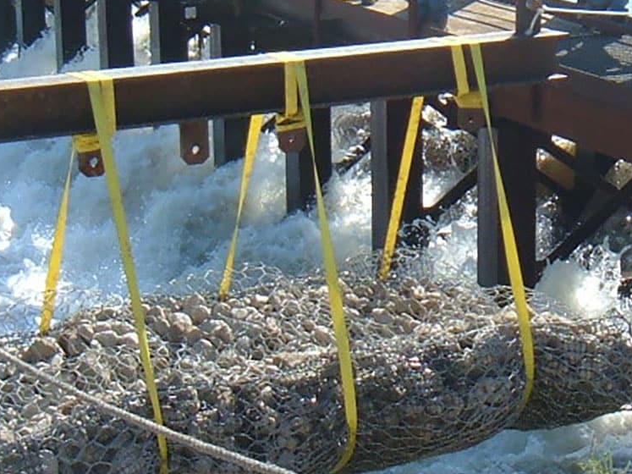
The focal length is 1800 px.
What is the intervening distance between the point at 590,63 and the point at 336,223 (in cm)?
427

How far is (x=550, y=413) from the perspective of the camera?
5.96 meters

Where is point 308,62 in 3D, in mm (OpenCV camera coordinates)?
(-23, -529, 5454)

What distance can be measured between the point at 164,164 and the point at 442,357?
420 inches

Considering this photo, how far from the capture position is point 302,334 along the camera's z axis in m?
5.94

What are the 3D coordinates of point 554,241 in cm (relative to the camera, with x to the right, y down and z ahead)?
(176, 3, 1316)

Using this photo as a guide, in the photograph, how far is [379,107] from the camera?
11.8m

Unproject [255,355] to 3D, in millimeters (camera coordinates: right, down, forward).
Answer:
(-197, 383, 5860)

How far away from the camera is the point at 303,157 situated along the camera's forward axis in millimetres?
14029

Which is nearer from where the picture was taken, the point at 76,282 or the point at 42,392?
the point at 42,392

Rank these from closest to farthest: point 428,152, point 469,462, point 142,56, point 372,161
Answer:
1. point 469,462
2. point 372,161
3. point 428,152
4. point 142,56

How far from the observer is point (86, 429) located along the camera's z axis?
524 centimetres

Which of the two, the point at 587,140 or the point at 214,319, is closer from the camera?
the point at 214,319

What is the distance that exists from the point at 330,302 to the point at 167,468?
0.78m

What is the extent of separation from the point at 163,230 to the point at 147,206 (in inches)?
23.7

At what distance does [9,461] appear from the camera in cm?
515

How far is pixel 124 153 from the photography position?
16559mm

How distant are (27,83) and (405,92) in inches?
49.0

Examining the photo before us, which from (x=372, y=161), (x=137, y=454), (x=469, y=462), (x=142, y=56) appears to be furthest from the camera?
(x=142, y=56)

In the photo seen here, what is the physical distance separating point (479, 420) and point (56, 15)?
45.4ft

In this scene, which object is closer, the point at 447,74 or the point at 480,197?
the point at 447,74

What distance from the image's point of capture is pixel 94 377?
558 centimetres

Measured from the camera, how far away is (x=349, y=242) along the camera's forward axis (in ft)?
44.8
